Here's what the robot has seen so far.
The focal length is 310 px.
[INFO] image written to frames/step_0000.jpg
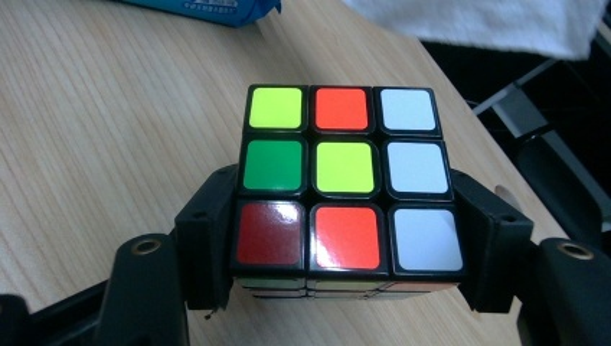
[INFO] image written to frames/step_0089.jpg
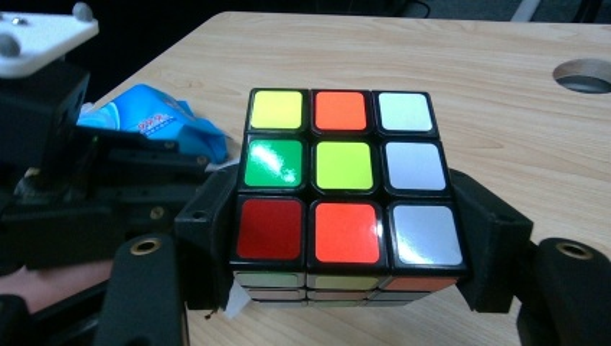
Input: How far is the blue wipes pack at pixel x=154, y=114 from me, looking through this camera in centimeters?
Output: 26.1
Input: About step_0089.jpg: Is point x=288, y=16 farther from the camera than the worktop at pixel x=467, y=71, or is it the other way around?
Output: point x=288, y=16
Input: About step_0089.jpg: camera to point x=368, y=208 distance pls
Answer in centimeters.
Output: 8.1
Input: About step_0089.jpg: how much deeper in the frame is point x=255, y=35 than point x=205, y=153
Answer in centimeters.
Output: 19.9
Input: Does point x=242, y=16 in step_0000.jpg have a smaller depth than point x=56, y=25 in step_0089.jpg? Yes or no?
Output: No.
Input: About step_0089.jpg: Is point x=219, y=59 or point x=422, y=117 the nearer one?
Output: point x=422, y=117
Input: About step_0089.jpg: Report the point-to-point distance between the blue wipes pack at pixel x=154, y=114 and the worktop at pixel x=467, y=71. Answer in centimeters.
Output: 28.9
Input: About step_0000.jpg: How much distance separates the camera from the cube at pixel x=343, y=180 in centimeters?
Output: 7.1
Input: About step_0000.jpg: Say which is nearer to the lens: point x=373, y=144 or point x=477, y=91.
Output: point x=373, y=144
